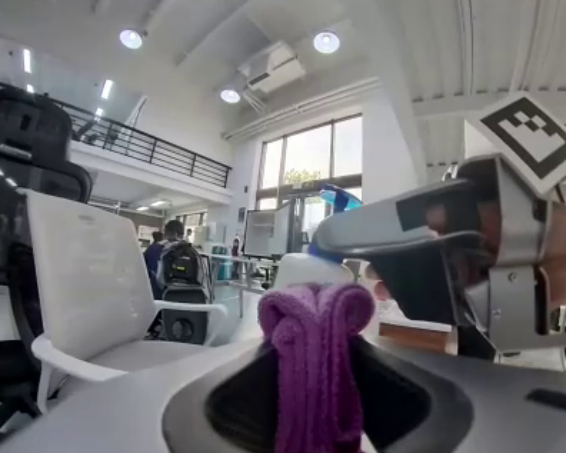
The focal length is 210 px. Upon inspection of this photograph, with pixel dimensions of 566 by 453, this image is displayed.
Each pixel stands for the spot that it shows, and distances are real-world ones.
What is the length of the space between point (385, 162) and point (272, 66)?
328.1 centimetres

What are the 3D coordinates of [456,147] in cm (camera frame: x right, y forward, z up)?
(265.3, 262.9, 125.4)

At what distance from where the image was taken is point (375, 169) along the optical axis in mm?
4124

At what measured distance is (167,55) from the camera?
4.56 m

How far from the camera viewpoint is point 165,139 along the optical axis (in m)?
5.28

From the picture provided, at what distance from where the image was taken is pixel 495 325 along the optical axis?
7.9 cm

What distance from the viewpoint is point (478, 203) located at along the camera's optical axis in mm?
96

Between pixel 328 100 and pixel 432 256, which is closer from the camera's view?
pixel 432 256

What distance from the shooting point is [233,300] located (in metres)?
3.31

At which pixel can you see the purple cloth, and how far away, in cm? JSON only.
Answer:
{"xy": [315, 375], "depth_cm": 7.5}

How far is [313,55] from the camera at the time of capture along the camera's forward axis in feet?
14.07

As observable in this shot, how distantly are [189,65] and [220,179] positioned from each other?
338.8 cm

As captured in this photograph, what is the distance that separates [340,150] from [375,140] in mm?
934

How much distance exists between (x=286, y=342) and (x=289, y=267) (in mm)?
73

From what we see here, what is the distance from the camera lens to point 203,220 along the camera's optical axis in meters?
7.07

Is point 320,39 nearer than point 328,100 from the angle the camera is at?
Yes

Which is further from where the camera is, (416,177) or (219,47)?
(219,47)

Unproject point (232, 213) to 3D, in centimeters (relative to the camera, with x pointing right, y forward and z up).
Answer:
(-151.5, 641.8, 38.5)
